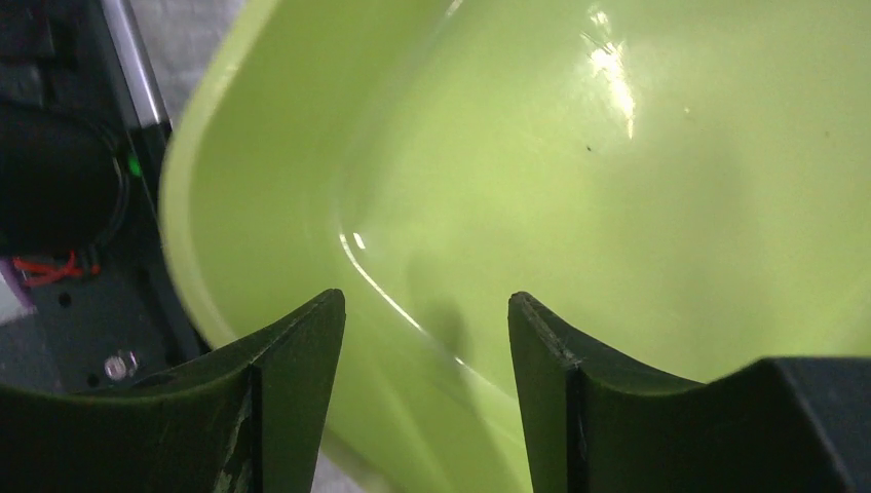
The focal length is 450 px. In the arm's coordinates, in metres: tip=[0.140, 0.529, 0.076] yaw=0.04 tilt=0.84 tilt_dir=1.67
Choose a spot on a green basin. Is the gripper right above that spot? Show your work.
Green basin: pixel (443, 154)
Going straight down, the gripper lands at: (438, 282)
Error right in the image ≈ 0.002 m
Error up in the image ≈ 0.056 m
Image right, in the arm's axes = (cos(yaw), sin(yaw)) = (cos(0.04), sin(0.04)) = (0.999, 0.040)
Image up, in the arm's axes = (-sin(yaw), cos(yaw)) = (-0.040, 0.999)
Move = error right × image right + error up × image up = 0.002 × (0.999, 0.040) + 0.056 × (-0.040, 0.999) = (0.000, 0.056) m
Goal = tip + move = (0.140, 0.529) + (0.000, 0.056) = (0.140, 0.585) m
Length of the move = √(0.000² + 0.056²) = 0.056 m
Lined up (within 0.02 m)? 0.056 ≥ 0.02, so no
